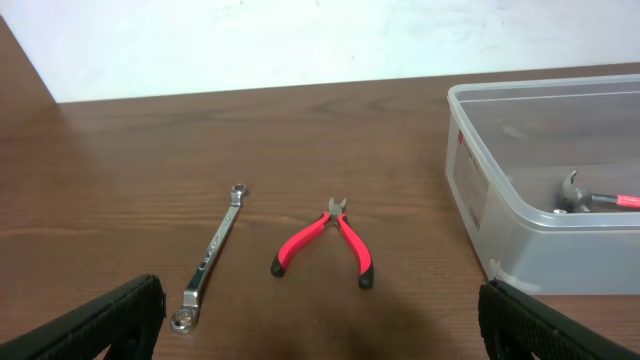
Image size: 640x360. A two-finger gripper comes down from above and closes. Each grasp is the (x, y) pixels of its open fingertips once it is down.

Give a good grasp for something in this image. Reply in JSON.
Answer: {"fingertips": [[201, 247], [233, 248]]}

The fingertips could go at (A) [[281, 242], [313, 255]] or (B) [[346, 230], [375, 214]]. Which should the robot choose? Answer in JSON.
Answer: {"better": "A", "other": "finger_hits_object"}

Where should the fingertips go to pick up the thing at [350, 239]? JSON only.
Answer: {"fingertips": [[330, 240], [361, 223]]}

